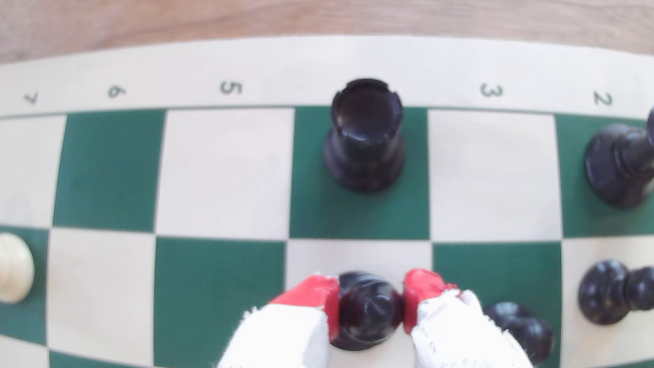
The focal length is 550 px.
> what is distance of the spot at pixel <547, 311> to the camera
13.3 cm
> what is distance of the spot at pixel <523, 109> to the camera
14.7 cm
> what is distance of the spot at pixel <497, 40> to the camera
15.4 cm
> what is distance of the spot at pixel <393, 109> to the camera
11.4 cm
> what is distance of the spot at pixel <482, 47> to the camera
15.3 cm
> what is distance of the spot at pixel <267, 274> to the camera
14.0 cm
